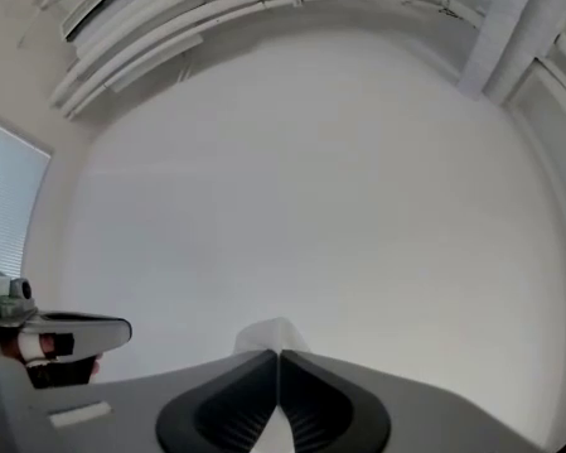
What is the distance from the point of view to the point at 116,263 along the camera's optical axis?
28.16 inches

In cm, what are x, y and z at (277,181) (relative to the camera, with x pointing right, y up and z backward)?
(-1.7, 15.7, -65.7)

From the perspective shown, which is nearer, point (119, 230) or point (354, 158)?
point (354, 158)

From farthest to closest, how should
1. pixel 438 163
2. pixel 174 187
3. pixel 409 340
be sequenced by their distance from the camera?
pixel 174 187, pixel 438 163, pixel 409 340

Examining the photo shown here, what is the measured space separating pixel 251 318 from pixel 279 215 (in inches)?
13.19

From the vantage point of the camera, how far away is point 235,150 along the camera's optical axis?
748 mm

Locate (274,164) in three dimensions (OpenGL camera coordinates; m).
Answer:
(-0.031, 0.223, -0.684)

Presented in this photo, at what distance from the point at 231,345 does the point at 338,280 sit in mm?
383

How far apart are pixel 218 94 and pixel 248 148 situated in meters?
0.503

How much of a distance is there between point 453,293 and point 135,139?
5.610 feet

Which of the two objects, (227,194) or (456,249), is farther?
(227,194)

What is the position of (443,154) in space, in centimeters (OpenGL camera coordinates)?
(58.0, 28.5, -57.5)

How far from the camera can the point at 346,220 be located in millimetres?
565

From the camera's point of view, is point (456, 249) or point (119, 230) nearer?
point (456, 249)

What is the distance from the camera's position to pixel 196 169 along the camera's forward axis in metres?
0.764

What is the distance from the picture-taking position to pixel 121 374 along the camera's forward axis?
528 millimetres

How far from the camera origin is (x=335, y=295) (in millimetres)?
497

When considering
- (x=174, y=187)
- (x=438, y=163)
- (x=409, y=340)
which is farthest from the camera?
(x=174, y=187)

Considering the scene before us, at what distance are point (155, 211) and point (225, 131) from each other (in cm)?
45.9

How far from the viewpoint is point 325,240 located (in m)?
0.557

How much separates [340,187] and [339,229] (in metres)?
0.141

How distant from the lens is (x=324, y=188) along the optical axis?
0.613 m

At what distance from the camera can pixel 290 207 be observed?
0.614 meters
